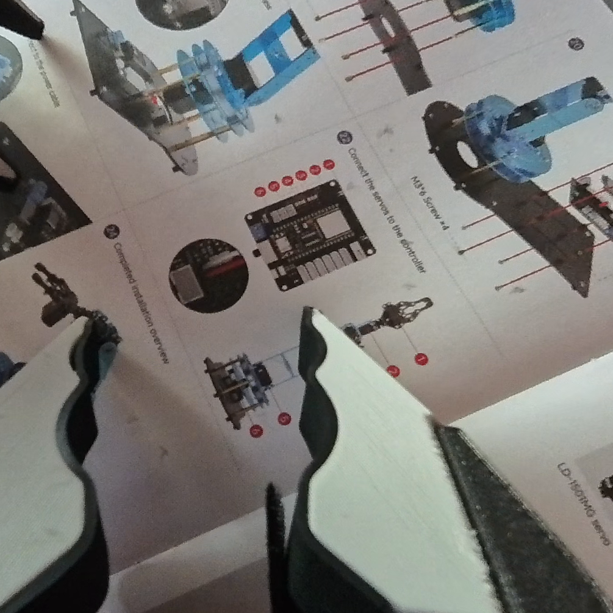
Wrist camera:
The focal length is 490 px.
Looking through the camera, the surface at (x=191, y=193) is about 16.7 centimetres away.
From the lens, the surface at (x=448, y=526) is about 7.6 centimetres away.
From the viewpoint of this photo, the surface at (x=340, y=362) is 11.4 centimetres away.
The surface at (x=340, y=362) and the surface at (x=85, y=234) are 9.7 centimetres apart.
